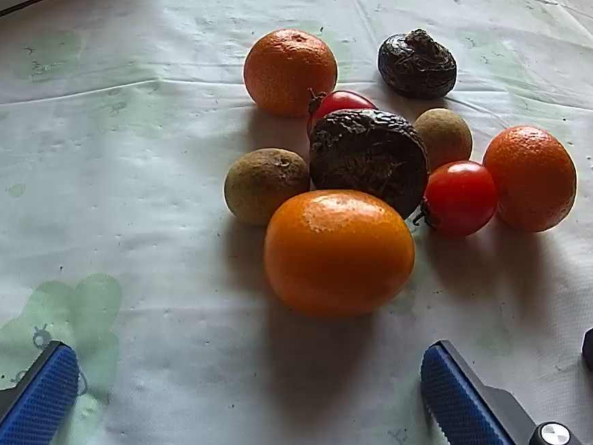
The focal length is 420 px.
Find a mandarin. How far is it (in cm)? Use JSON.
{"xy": [290, 70], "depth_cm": 15.4}
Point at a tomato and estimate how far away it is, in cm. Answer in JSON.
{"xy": [460, 197], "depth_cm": 12.5}
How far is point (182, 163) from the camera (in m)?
0.157
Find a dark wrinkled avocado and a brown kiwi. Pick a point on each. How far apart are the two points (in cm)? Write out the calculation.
Dark wrinkled avocado: at (367, 159), depth ≈ 11.7 cm
Brown kiwi: at (266, 185), depth ≈ 12.6 cm
Offset across the image ≈ 3.0 cm
Depth offset = 12.6 - 11.7 = 0.9 cm
Distance = √(offset across the image² + depth offset²) = √(3.0² + 0.9²) = 3.1 cm
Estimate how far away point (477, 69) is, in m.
0.205
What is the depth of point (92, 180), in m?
0.153
